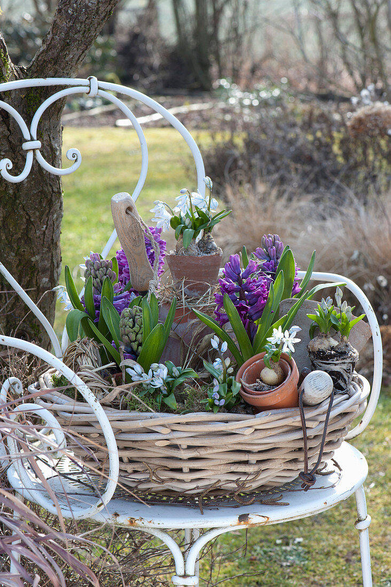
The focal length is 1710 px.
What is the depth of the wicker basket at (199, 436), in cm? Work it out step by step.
Edge pixels: (29, 388), (369, 394)
Real size ≈ 39.6 cm
Apparent size = √((369 − 29)² + (394 − 388)²) = 340 px
Distance from the camera = focal length × real size ÷ apparent size = 1710 × 39.6 ÷ 340 = 199.2 cm
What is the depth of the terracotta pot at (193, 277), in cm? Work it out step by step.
Edge pixels: (166, 258), (221, 258)
Real size ≈ 7.0 cm
Apparent size = 221 − 166 = 55 px
Distance from the camera = focal length × real size ÷ apparent size = 1710 × 7.0 ÷ 55 = 217.6 cm
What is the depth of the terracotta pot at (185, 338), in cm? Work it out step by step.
Edge pixels: (181, 306), (181, 365)
Real size ≈ 7.3 cm
Apparent size = 365 − 306 = 59 px
Distance from the camera = focal length × real size ÷ apparent size = 1710 × 7.3 ÷ 59 = 211.6 cm
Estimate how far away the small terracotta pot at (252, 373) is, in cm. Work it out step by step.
Edge pixels: (235, 379), (298, 379)
Real size ≈ 7.4 cm
Apparent size = 298 − 235 = 63 px
Distance from the camera = focal length × real size ÷ apparent size = 1710 × 7.4 ÷ 63 = 200.9 cm
